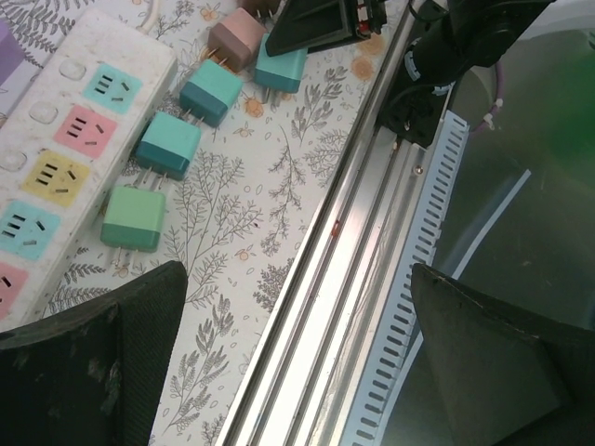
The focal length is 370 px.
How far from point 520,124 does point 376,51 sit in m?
0.222

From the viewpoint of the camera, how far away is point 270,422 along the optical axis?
30.5 centimetres

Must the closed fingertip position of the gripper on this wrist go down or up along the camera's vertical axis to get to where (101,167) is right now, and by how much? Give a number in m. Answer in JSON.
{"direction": "up", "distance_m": 0.061}

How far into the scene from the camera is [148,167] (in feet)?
1.017

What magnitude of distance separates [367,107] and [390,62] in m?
0.072

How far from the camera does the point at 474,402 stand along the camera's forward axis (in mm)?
94

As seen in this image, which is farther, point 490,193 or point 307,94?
point 490,193

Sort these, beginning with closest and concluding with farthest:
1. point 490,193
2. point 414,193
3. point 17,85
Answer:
point 17,85
point 414,193
point 490,193

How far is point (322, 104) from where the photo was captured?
1.261 feet

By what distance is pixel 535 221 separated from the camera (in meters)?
0.451

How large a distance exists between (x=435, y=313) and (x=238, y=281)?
222 mm

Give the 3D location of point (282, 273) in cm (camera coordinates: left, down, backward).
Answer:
(1.1, 4.6, -33.5)

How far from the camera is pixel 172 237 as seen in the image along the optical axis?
310 mm

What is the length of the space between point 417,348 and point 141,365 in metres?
0.318

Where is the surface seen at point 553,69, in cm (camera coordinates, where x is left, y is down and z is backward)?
(-37.8, -22.5, -52.4)

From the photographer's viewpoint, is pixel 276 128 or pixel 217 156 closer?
pixel 217 156

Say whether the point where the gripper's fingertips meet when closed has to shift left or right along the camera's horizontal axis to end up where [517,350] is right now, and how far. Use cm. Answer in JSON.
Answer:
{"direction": "right", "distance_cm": 4.5}

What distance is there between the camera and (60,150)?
0.875 feet

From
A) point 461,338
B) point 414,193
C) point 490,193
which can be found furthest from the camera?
point 490,193

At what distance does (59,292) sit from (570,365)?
0.312 meters

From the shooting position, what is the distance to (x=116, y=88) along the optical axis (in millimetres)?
289

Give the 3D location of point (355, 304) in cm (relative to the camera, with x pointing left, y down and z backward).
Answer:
(-6.0, 7.8, -35.2)

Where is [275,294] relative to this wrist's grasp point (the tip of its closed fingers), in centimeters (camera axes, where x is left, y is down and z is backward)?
(1.8, 4.5, -18.0)

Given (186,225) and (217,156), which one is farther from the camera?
(217,156)

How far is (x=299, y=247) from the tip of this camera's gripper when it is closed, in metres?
0.196

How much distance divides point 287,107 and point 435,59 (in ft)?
0.552

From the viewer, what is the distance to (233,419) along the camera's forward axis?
0.974 ft
